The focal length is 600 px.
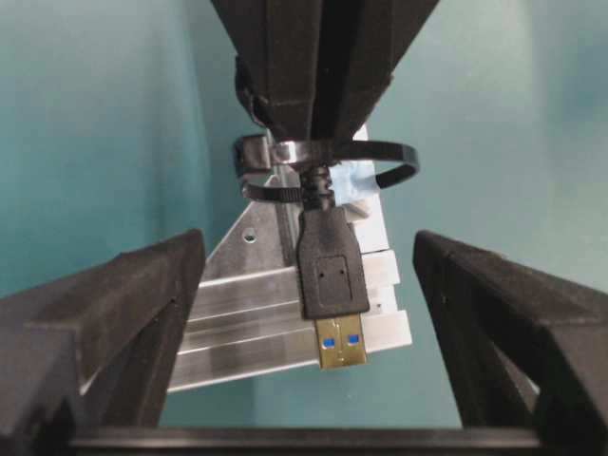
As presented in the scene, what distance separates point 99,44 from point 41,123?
0.035m

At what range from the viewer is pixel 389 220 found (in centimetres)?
21.9

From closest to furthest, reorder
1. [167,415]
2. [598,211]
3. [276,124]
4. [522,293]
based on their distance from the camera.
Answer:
[522,293], [276,124], [167,415], [598,211]

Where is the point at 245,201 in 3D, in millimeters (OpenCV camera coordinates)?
(-17, -8, 213)

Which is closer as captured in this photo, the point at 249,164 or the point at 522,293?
the point at 522,293

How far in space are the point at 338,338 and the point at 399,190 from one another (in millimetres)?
87

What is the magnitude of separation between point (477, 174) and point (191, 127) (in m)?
0.107

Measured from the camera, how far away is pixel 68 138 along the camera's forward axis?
20.9 centimetres

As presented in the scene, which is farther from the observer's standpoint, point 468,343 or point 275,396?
point 275,396

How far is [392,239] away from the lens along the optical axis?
21.8 centimetres

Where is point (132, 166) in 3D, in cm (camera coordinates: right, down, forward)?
(-5.6, -2.0, 21.0)

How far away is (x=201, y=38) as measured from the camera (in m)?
0.219

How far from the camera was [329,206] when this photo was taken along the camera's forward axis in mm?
153

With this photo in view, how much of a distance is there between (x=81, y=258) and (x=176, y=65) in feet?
0.250

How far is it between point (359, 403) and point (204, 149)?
104 mm

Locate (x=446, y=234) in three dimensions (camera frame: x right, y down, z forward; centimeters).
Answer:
(5.6, 0.4, 22.1)

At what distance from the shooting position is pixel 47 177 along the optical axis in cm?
20.7

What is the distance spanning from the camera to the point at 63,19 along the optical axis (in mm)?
215

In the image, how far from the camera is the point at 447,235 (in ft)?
0.724

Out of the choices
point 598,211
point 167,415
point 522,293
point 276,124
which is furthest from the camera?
point 598,211

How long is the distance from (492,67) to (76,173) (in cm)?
15.9

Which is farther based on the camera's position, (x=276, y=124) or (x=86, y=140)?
(x=86, y=140)

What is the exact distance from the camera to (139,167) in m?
0.211
